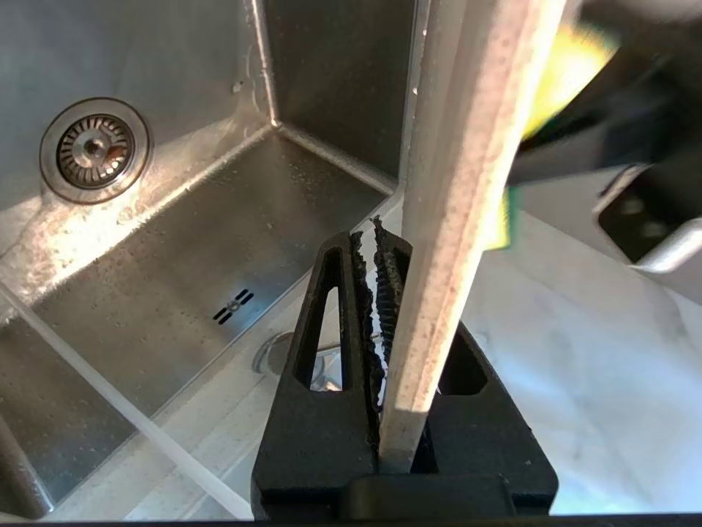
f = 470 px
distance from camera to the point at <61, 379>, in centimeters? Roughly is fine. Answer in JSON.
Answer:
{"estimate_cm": 46}
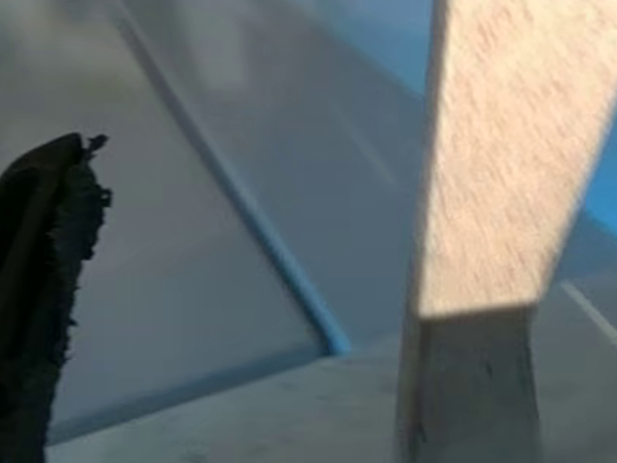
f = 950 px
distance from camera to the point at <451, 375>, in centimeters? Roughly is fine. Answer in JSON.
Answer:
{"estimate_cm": 10}
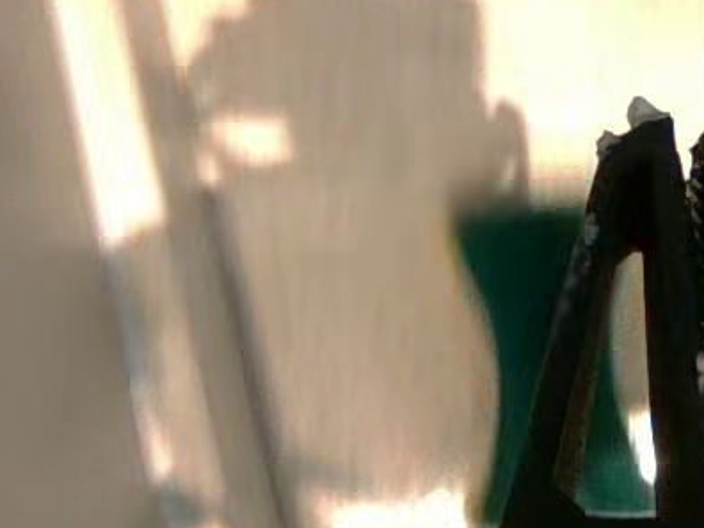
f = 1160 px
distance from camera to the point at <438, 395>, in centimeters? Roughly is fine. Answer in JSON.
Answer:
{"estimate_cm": 32}
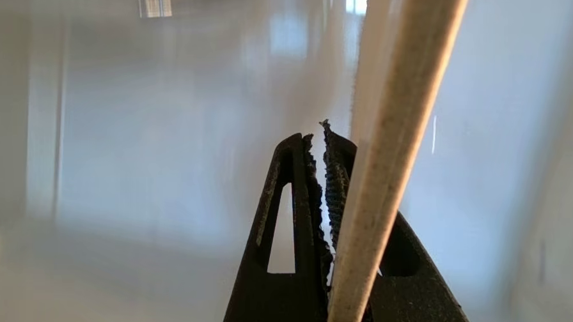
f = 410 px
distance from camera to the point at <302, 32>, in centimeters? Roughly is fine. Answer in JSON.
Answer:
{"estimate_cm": 62}
